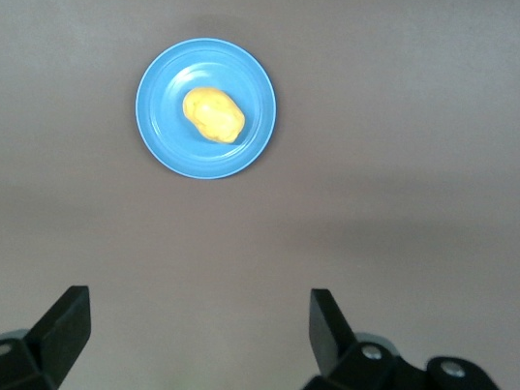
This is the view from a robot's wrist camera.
Q: Compute the lateral displacement of the plate at pixel (194, 63) from the center of the fingertips.
A: 3.4 cm left
Q: To have my jaws aim straight at the plate at pixel (194, 63), which way in my camera view: up or down?
A: Up
Q: How far should I advance the hand so its fingertips are level with the plate at pixel (194, 63)?
A: About 38.9 cm
